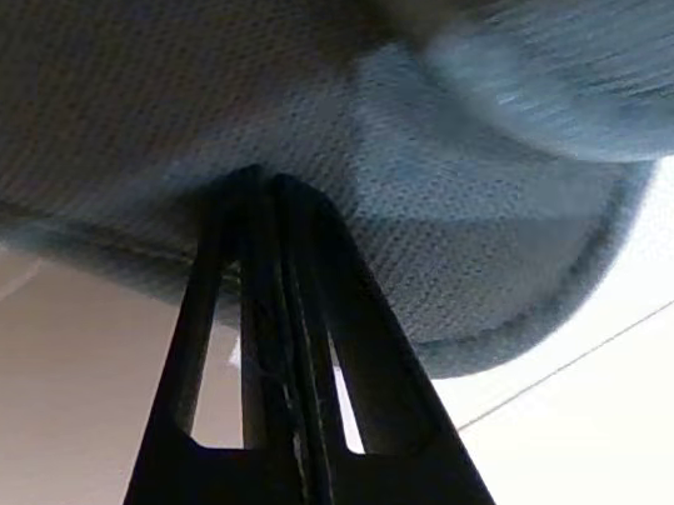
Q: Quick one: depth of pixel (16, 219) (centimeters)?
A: 15.2cm
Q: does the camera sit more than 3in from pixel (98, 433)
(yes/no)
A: yes
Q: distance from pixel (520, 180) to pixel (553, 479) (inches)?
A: 3.4in
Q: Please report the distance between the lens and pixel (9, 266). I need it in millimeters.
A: 164mm
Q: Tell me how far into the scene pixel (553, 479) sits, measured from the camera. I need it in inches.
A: 8.6in
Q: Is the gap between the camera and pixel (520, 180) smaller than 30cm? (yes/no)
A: yes
